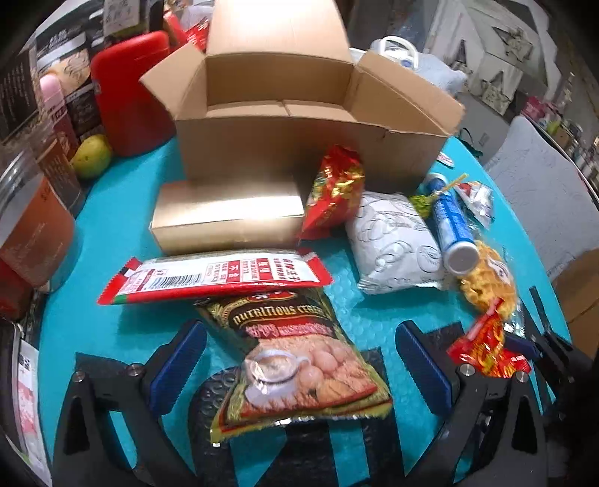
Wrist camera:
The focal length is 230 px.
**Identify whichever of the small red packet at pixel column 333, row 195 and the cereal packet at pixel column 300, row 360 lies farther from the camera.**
I'd go with the small red packet.

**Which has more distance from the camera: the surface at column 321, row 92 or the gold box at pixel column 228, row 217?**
I'd go with the surface at column 321, row 92.

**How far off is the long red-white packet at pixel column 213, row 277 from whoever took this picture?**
I'd say 12 cm.

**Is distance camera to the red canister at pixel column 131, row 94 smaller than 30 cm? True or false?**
true

